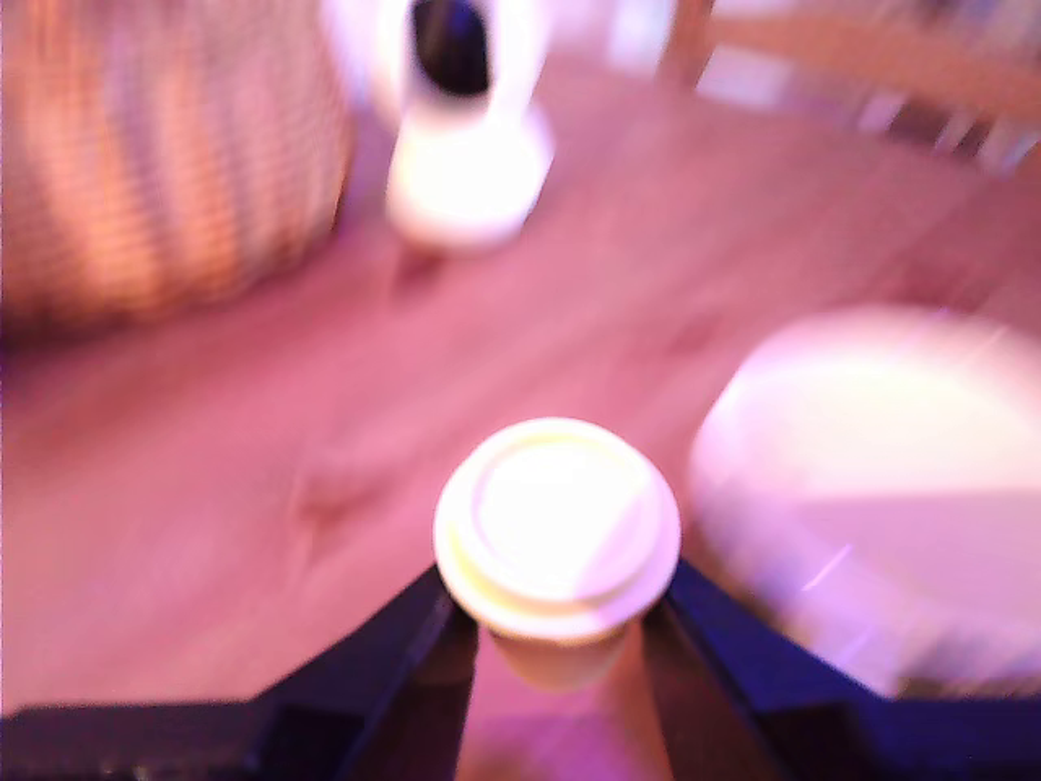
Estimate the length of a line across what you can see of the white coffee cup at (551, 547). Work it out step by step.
Actual size ≈ 3.3 cm
Opposite edges: (478, 621), (643, 457)
Size in the image = √((643 - 478)² + (621 - 457)²) = 233 px
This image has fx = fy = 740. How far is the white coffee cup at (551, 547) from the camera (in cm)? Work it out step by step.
Distance from the camera = focal length × actual size / size in the image = 740 × 3.3 / 233 = 10.5 cm
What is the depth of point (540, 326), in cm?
32.8
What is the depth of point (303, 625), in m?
0.220
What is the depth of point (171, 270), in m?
0.309
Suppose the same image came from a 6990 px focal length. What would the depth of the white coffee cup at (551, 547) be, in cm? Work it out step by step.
Distance from the camera = focal length × actual size / size in the image = 6990 × 3.3 / 233 = 99.0 cm
